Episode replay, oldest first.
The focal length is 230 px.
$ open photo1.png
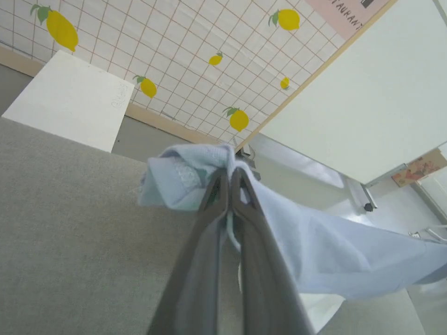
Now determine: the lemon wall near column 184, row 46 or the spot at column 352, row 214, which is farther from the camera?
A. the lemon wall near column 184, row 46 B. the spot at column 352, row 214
B.
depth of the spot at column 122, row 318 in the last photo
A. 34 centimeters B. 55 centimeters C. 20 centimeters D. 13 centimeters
C.
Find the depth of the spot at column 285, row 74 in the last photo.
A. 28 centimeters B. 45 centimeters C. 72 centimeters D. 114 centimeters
C.
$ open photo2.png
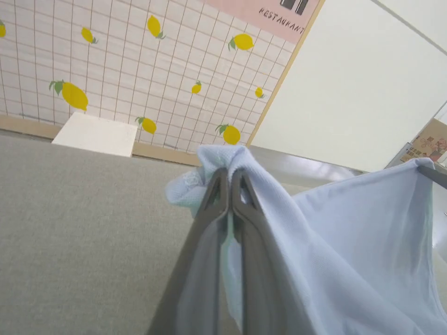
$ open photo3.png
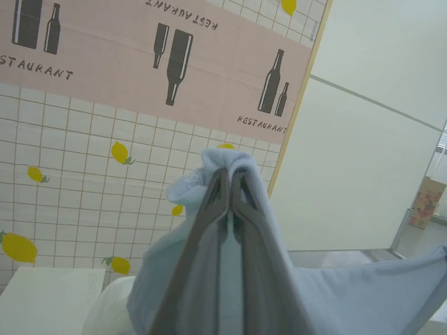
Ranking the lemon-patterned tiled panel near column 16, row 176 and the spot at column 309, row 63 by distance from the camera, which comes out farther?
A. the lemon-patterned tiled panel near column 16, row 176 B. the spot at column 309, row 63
B.
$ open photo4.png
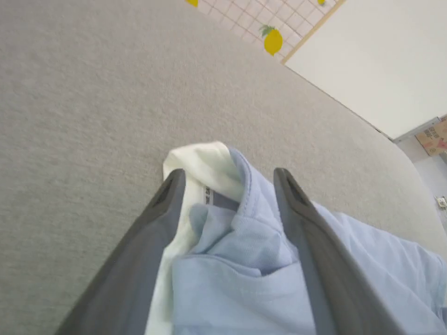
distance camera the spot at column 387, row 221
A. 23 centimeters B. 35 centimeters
B.
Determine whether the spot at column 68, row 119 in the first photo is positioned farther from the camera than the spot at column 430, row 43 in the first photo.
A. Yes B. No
B.
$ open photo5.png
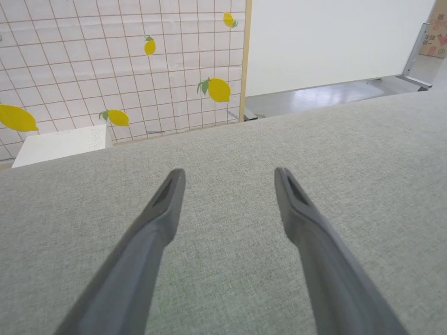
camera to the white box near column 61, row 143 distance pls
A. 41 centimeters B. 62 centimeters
B.
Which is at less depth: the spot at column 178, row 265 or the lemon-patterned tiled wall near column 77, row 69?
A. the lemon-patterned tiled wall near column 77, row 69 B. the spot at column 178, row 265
B.
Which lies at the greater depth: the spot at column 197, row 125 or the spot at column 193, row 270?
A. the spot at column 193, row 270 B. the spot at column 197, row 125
B.
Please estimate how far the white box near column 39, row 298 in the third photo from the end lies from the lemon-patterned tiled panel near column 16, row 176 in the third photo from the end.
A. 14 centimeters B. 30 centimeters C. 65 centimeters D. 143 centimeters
B.
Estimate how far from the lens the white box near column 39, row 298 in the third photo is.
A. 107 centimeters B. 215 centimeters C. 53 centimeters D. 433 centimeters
C.
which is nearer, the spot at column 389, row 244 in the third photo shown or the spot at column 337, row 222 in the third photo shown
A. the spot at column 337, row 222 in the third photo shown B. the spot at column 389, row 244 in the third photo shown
A.
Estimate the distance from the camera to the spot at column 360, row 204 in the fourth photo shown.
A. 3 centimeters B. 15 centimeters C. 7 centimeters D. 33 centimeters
D.
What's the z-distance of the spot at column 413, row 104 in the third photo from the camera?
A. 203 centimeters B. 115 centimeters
B.
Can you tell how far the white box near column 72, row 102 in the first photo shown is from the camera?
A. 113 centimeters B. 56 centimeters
B.
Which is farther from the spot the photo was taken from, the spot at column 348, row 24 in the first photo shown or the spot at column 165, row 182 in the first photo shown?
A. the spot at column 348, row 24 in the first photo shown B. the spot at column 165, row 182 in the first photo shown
A.
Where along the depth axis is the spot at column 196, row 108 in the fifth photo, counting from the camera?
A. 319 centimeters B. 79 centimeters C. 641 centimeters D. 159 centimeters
B.
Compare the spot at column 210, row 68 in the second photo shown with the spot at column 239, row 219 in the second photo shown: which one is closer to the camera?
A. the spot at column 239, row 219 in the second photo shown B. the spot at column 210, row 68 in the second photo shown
A.
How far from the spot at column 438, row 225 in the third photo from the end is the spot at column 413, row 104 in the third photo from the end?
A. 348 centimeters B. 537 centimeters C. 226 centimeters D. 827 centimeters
C.
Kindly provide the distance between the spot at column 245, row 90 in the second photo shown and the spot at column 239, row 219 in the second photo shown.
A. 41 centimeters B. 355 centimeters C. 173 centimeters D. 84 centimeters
D.
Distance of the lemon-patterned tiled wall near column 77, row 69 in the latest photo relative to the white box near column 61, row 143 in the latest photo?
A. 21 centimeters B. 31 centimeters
A.
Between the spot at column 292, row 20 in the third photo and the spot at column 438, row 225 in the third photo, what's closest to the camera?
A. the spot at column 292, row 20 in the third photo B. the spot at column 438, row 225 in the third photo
A.
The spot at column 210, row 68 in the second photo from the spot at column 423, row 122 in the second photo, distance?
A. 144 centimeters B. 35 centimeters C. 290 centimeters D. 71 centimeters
A.
